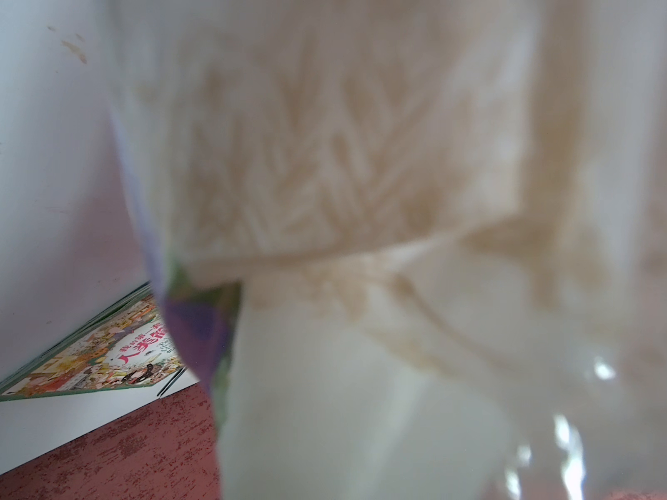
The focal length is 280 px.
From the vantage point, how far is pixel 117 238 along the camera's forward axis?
0.722 feet

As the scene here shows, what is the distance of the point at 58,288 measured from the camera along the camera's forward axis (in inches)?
8.62

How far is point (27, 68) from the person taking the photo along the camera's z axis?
12.7 cm

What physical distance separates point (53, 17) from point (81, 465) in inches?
23.75

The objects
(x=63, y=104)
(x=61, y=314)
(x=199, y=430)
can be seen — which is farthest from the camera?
(x=199, y=430)

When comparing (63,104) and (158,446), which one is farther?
(158,446)

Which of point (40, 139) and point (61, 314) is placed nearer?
point (40, 139)

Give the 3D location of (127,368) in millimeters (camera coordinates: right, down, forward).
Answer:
(-261, 141, 367)

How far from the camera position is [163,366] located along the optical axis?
1.408 feet

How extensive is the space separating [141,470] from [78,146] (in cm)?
56.8

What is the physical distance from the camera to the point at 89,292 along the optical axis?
24.2cm

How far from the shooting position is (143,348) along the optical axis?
353 mm

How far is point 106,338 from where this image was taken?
0.294 m

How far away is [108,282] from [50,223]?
8.0cm

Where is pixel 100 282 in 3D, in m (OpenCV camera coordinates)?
(-0.195, 0.025, 0.242)

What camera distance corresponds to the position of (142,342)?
0.340 metres

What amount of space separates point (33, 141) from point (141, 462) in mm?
573

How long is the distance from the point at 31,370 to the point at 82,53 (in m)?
0.268

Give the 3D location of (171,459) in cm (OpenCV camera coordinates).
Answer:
(-30.2, 36.6, 54.0)

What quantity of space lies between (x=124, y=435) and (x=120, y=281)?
1.413 ft

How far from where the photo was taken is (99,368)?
32.6cm

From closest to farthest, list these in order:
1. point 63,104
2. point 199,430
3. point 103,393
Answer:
1. point 63,104
2. point 103,393
3. point 199,430

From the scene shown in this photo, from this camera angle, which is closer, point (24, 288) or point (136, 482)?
point (24, 288)
